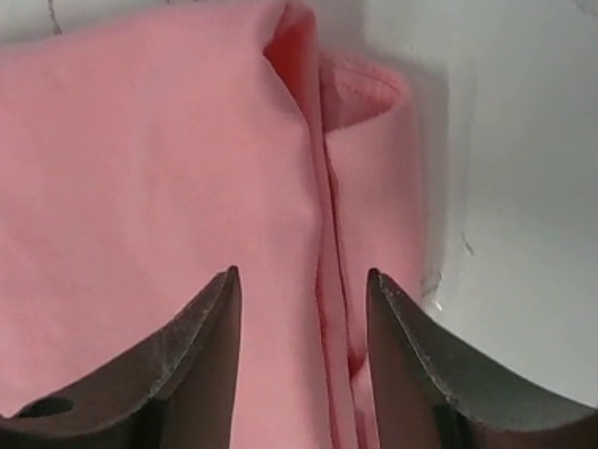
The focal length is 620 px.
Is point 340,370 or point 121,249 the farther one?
point 121,249

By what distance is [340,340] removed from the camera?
18.6 cm

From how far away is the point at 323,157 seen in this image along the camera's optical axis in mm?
169

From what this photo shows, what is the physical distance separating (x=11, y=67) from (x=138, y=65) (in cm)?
5.4

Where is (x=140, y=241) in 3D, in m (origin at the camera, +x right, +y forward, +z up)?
(-0.053, 0.209, -0.005)

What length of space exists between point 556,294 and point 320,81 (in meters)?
0.087

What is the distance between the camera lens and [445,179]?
0.171 meters

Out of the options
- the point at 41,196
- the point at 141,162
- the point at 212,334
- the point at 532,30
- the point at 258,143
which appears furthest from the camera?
the point at 41,196

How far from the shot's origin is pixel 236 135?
17.2 centimetres

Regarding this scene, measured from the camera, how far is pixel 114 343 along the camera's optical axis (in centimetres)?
22.9

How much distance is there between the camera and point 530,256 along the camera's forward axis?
16.6 centimetres

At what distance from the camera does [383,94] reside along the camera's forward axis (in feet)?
0.553

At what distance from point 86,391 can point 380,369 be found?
0.060 m

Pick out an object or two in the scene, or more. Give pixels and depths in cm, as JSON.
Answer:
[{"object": "t-shirt", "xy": [94, 215], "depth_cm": 21.5}]

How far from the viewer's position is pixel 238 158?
0.576 ft

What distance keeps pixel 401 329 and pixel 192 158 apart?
0.330 feet

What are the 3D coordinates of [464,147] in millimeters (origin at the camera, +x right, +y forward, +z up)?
(45, 166, 21)
